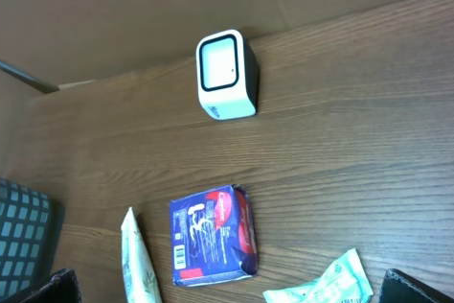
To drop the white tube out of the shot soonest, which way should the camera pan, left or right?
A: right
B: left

A: right

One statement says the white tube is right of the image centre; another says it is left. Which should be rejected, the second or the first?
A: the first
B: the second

A: the first

